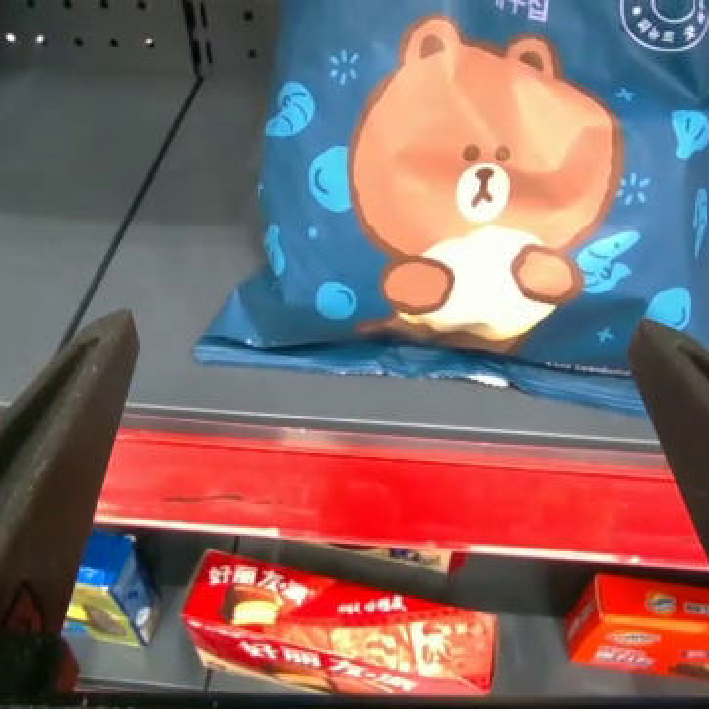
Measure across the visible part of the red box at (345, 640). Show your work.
True span ≈ 21.9 cm
Endpoints: (185, 603), (492, 674)
Span in pixels = sqrt((492 - 185)^2 + (674 - 603)^2) = 315 px
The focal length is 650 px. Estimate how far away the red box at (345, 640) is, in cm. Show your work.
Depth = focal length * true span / span in pixels = 650 * 21.9 / 315 = 45.2 cm
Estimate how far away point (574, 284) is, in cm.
18.7
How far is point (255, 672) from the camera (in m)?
0.504
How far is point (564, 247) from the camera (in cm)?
18.2
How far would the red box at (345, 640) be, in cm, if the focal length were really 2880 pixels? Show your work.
Depth = focal length * true span / span in pixels = 2880 * 21.9 / 315 = 200.2 cm
